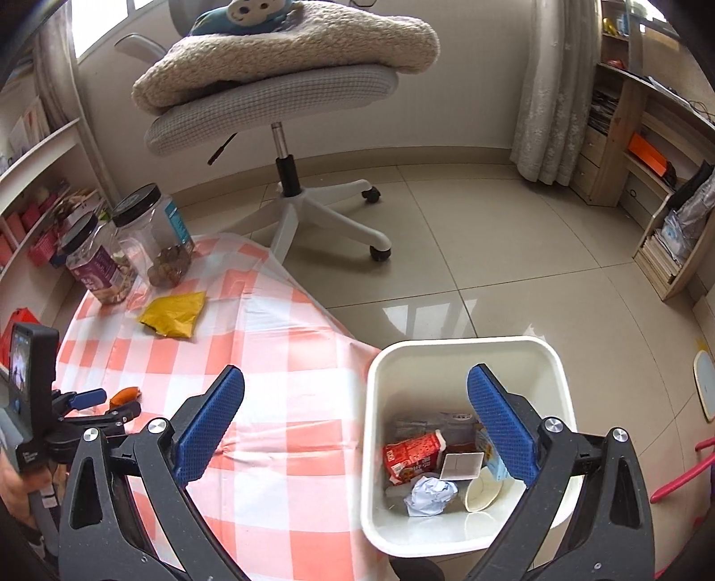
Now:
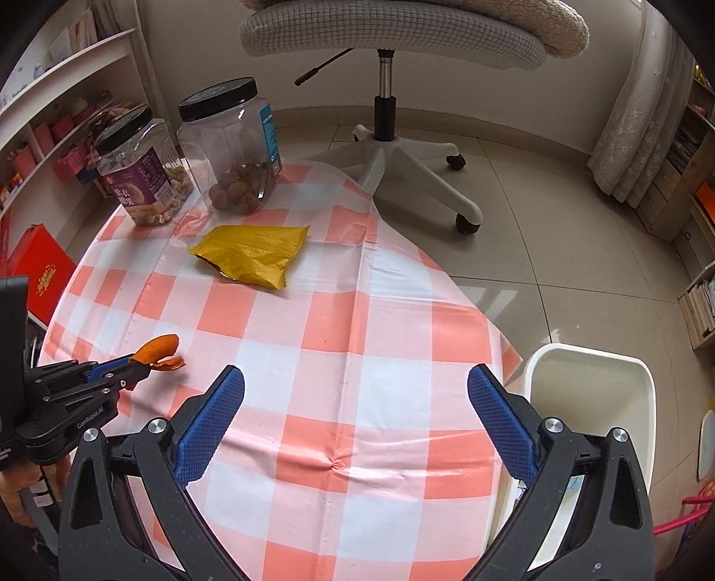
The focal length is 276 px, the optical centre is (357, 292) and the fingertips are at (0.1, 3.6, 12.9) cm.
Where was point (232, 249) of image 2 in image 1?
[161, 315]
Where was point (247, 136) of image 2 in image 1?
[158, 231]
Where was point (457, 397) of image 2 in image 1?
[309, 396]
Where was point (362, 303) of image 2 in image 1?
[239, 338]
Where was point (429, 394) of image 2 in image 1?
[285, 396]
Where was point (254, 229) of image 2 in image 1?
[174, 297]
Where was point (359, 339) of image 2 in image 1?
[236, 363]
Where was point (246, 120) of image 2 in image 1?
[156, 220]
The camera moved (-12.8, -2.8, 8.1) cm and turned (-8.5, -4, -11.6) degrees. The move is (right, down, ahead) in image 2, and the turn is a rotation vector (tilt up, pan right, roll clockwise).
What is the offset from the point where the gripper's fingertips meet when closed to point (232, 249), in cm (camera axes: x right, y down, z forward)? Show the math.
Same point in image 1: (161, 315)
Lens distortion: too large to triangulate
Depth by eye ~ 26.3 cm
Right of the camera ~ -12.9 cm
Down from the camera ~ -4.4 cm
Offset = (right, down, depth) - fingertips = (-12.9, -4.4, 26.3) - (0.1, 3.6, 12.9) = (-13.0, -8.0, 13.4) cm
Would the fingertips close on that exact spot? no
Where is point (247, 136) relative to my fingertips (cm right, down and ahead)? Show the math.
Same point in image 1: (158, 231)
Lens distortion: too large to triangulate
Depth by eye ~ 24.7 cm
Right of the camera ~ -11.9 cm
Down from the camera ~ -16.9 cm
Offset = (right, down, depth) - fingertips = (-11.9, -16.9, 24.7) - (0.1, 3.6, 12.9) = (-12.0, -20.5, 11.8) cm
Would the fingertips close on that exact spot? no
